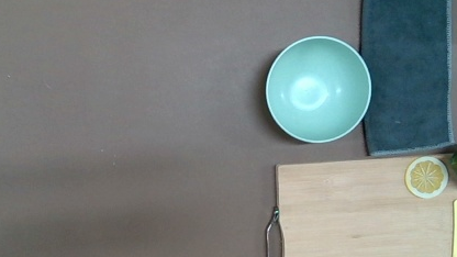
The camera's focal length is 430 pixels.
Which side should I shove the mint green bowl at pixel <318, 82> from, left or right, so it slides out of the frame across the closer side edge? left
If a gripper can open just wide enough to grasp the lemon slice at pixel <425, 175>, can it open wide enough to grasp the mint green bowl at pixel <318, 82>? no
